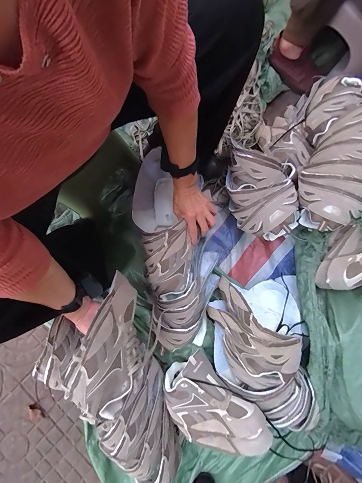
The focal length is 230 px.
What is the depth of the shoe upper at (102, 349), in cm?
46.3
